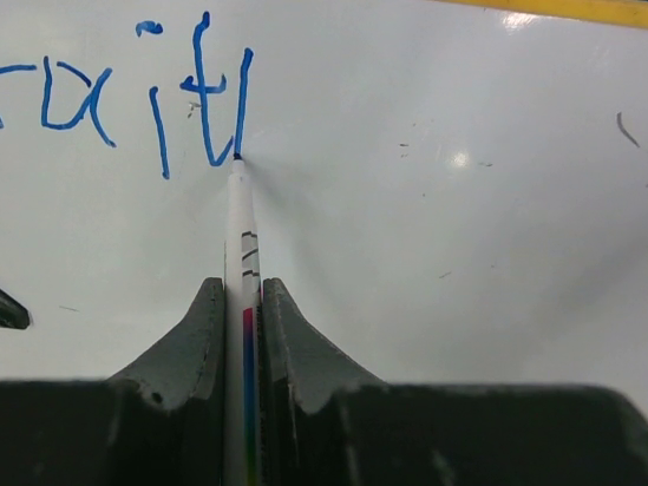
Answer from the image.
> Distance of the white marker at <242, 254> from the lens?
The white marker at <242, 254> sits about 14.1 cm away.
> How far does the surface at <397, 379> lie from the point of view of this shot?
Somewhere near 24.2 cm.
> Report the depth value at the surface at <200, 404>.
The depth is 6.5 cm.
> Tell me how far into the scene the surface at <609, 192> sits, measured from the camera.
Estimated at 17.3 cm.
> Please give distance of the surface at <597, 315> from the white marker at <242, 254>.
14.1 cm or so.
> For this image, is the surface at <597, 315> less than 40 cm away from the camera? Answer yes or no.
Yes
